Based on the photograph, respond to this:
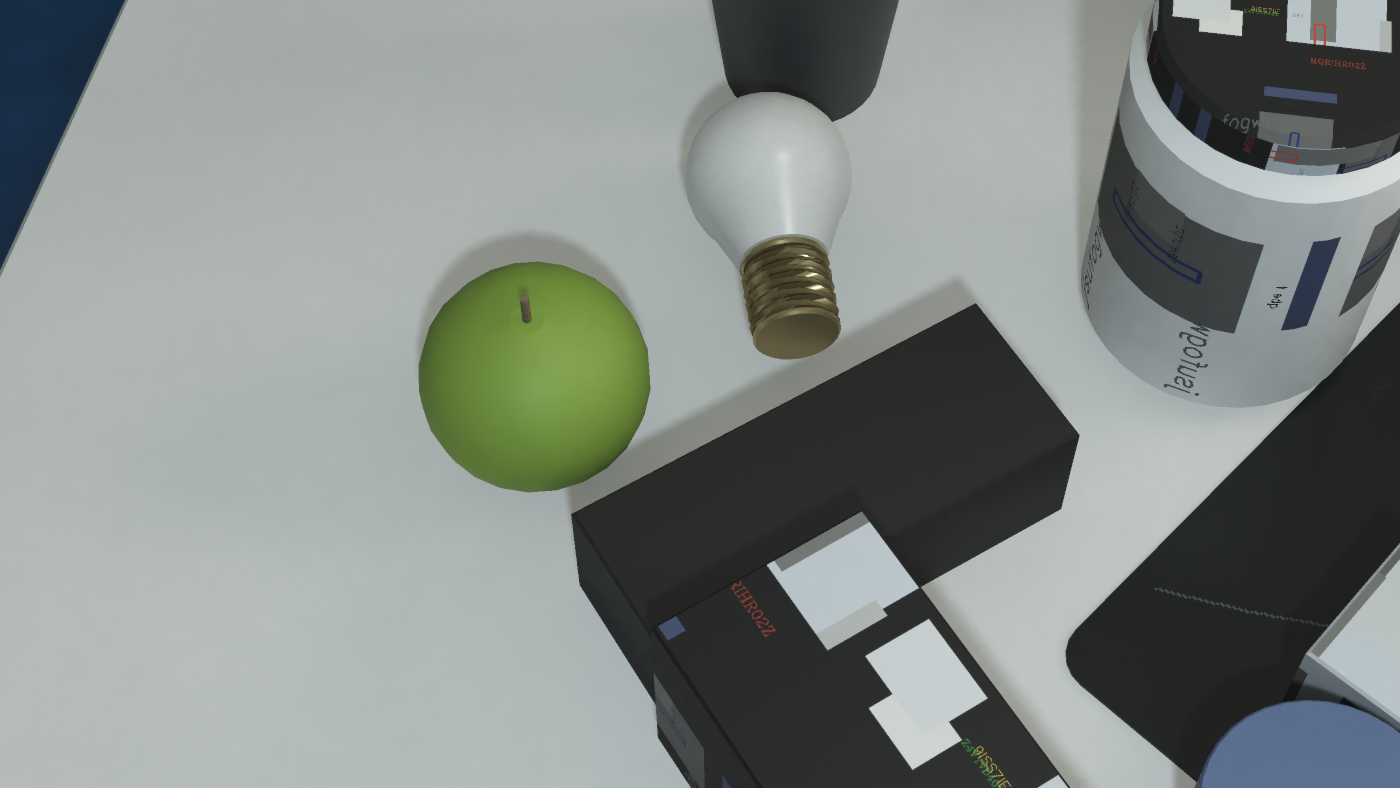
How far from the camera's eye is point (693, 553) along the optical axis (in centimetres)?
61.1

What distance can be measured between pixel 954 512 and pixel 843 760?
0.094m

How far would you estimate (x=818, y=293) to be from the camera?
2.181 ft

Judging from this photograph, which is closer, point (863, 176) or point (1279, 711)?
point (1279, 711)

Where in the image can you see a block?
[829, 457]

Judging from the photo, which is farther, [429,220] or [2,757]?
[429,220]

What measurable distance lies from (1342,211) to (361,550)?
0.910 feet

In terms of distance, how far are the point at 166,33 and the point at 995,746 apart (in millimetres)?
369

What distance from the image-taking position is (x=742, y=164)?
672 mm

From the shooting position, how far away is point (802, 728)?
558 millimetres

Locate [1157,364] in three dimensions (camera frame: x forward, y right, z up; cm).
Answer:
(66.8, 12.8, 0.8)

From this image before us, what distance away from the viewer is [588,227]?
717 millimetres

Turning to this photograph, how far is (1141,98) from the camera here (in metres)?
0.605

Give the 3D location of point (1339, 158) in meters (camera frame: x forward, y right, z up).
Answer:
(0.579, 0.155, 0.057)

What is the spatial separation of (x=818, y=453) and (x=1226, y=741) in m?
0.127

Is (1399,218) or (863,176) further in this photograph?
(863,176)

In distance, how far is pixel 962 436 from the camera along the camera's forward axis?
628 mm

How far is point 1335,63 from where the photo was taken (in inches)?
23.07
